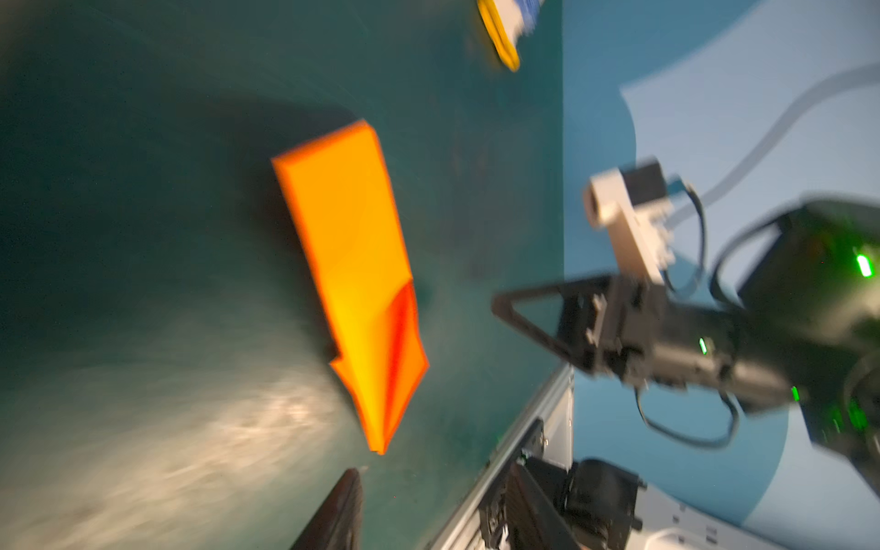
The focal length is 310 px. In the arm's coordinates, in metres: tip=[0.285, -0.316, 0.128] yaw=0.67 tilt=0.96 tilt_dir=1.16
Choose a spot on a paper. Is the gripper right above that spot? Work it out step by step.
Paper: at (352, 266)
Where the gripper would land: (262, 383)
Error right in the picture ≈ 0.038 m
Error up in the picture ≈ 0.058 m
Picture right, in the arm's axes = (cos(yaw), sin(yaw)) = (cos(0.67), sin(0.67)) = (0.784, 0.621)
Picture up, in the arm's axes = (-sin(yaw), cos(yaw)) = (-0.621, 0.784)
Move = error right × picture right + error up × picture up = 0.038 × (0.784, 0.621) + 0.058 × (-0.621, 0.784) = (-0.006, 0.069) m
Goal = tip + move = (0.285, -0.316) + (-0.006, 0.069) = (0.279, -0.247) m
Distance to move = √((-0.006)² + 0.069²) = 0.069 m
Lined up (within 0.02 m)? 0.069 ≥ 0.02, so no
